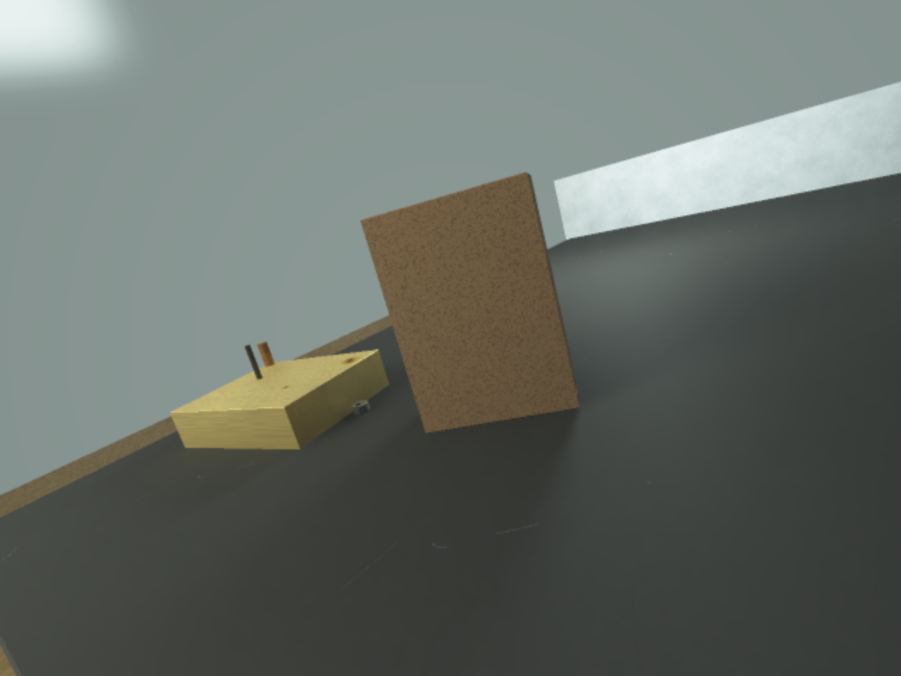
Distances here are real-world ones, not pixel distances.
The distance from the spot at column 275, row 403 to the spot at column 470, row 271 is 9.3 inches.
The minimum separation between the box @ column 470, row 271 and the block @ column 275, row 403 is 4.0 inches.
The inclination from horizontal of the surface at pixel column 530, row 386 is 90 degrees.
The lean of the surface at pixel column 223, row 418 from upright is 0 degrees.
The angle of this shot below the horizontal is 14 degrees.
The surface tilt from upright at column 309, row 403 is 1 degree.
